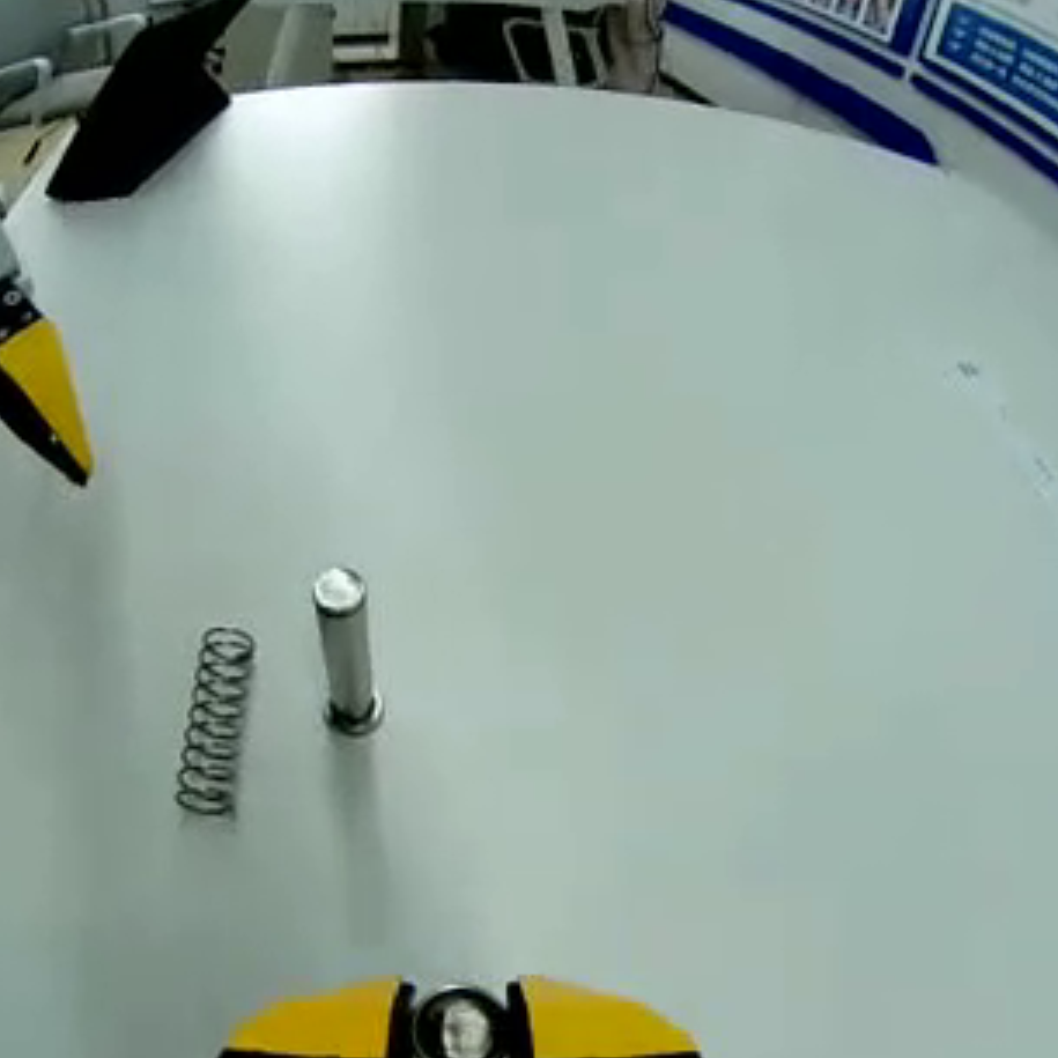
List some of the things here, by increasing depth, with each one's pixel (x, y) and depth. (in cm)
metal coil spring: [223, 678], 20.0 cm
gray mesh chair: [525, 36], 159.5 cm

